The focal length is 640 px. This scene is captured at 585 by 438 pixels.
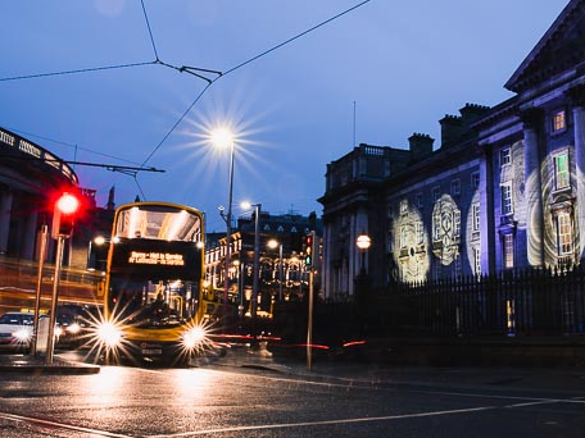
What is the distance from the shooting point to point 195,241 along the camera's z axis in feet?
65.1

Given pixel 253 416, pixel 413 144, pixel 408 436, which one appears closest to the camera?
pixel 408 436

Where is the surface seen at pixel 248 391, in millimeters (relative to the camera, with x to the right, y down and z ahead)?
(-731, 2972, 11139)

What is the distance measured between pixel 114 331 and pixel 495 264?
27195 mm

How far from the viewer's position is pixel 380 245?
59198mm

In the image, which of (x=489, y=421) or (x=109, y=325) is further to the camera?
(x=109, y=325)

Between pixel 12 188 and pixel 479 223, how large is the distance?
3609cm

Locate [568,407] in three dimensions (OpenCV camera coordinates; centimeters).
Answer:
(381, 261, 838)

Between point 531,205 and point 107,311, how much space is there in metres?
25.2

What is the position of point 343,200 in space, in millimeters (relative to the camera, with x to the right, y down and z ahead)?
(5193, -1872, 63575)

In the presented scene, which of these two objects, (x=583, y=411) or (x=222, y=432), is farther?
(x=583, y=411)

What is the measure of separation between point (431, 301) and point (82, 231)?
206ft

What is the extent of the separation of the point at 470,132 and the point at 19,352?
35882 mm

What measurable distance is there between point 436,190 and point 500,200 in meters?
9.83

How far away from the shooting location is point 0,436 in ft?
20.1

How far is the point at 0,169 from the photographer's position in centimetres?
5041

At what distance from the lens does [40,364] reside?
1553 cm

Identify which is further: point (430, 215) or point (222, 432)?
point (430, 215)

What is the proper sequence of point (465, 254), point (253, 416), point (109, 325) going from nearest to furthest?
point (253, 416) → point (109, 325) → point (465, 254)

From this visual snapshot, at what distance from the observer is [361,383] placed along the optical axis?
13877 millimetres

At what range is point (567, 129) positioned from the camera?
33.4 metres

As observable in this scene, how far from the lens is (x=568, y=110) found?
3351 cm

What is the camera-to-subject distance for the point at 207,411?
805 centimetres
